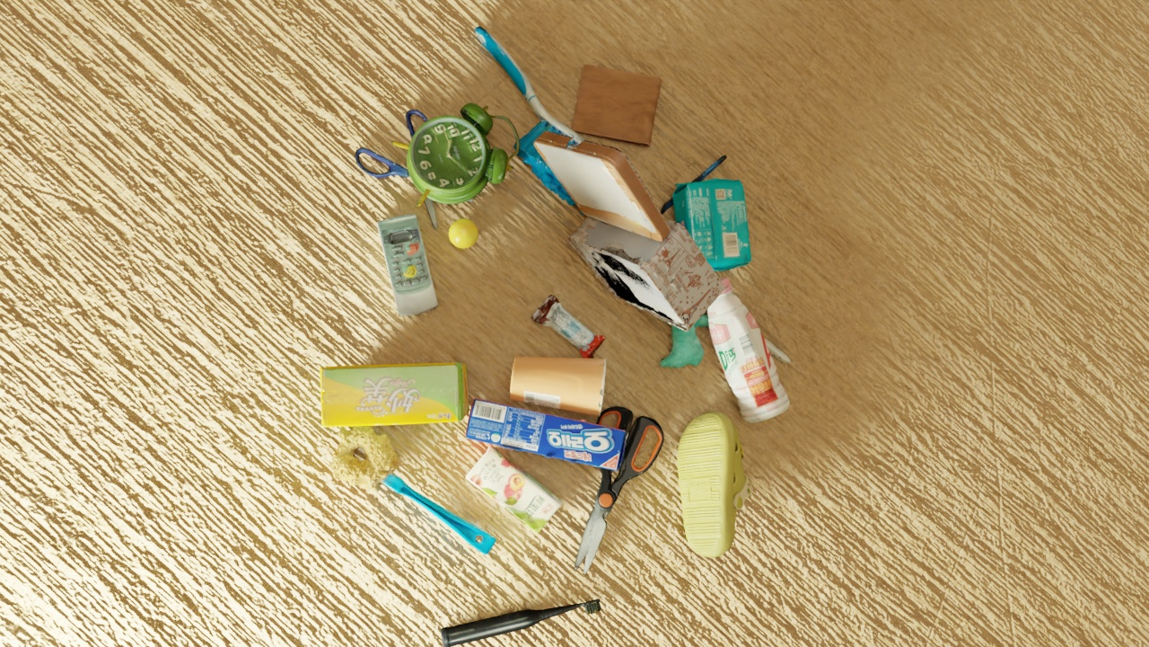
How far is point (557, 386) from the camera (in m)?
1.06
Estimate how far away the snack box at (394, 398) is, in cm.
100.8
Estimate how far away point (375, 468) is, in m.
1.06
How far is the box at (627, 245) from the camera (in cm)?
102.0
